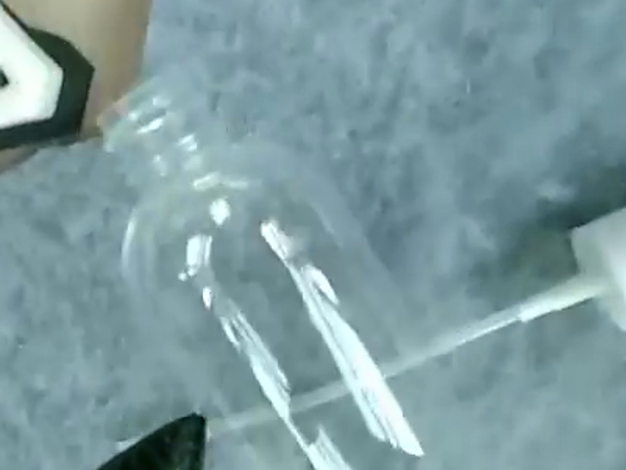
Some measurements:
Estimate how far from the lens the surface at 166,356 is. A rough figure will do. Use a full sentence.

Relative to the camera, the surface at 166,356 sits at a depth of 5 inches.

How far from the surface at 284,442 is the surface at 347,47? A rough figure will do. Use a full sentence.

The real-world distance between the surface at 347,47 and the surface at 284,442 is approximately 3 inches.

distance from camera to the surface at 55,11? A rough figure will do. Use a full sentence.

By my estimate, the surface at 55,11 is 5 inches from the camera.

Camera-wise, the surface at 284,442 or the surface at 314,81, which is closer? Use a full sentence.

Looking at the surface at 284,442 and the surface at 314,81, the camera sits closer to the surface at 314,81.

Need depth of the surface at 347,47 from the camera. A rough figure will do. Use a full sentence.

From the viewpoint of this photo, the surface at 347,47 is 5 inches away.

How far is it from the surface at 11,259 over to the surface at 55,11? A rough figure will do. Use a full sentence.

The Euclidean distance from the surface at 11,259 to the surface at 55,11 measures 2 inches.

Give the depth of the surface at 113,19 relative to the camera. A rough figure will do. Tell me briefly.

The camera depth at the surface at 113,19 is 5 inches.

How far off is the surface at 11,259 from whoever took this picture? A rough figure will do. Use a full sentence.

In camera coordinates, the surface at 11,259 has a depth of 5 inches.

